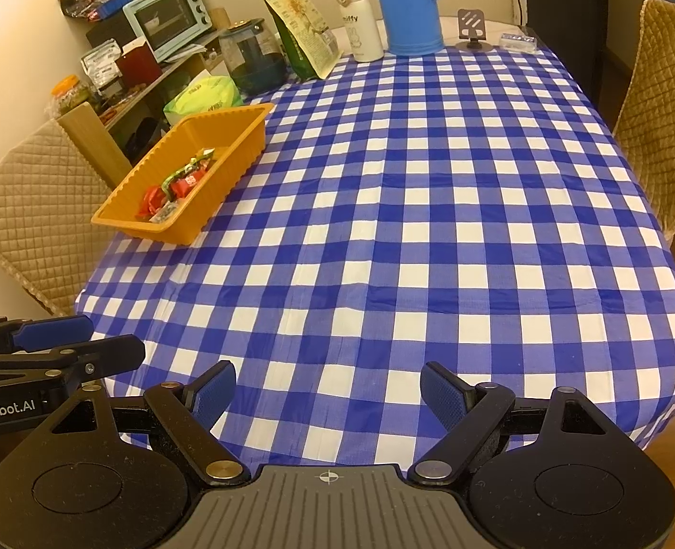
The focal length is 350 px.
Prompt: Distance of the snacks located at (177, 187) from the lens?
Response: 19.0 in.

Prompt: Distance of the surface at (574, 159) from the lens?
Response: 14.8 in.

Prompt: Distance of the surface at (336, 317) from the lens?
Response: 12.8 in.

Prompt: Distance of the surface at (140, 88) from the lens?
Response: 37.3 in.

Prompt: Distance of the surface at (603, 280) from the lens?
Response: 10.9 in.

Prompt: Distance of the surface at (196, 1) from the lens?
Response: 44.3 in.

